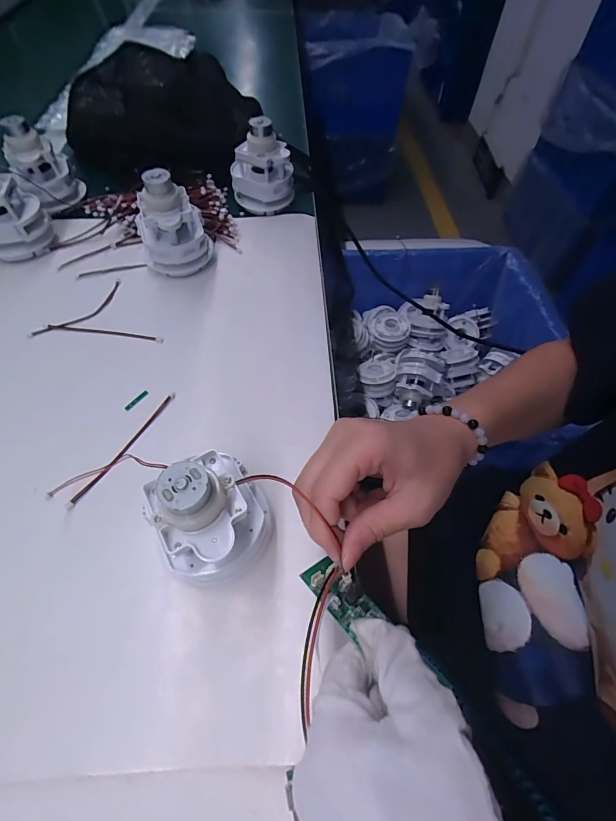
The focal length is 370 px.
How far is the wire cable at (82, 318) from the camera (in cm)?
35.0
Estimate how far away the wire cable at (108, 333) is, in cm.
33.3
